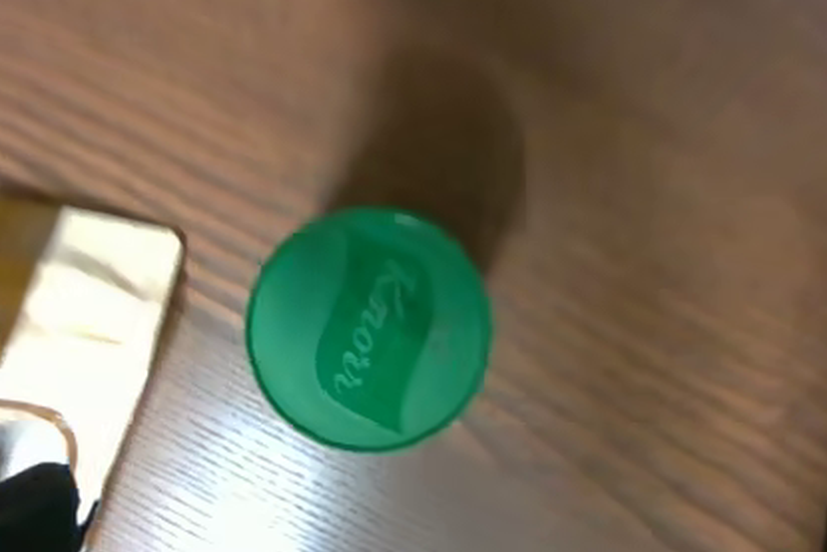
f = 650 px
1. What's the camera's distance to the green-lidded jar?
6.7 in
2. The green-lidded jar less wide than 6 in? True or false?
true
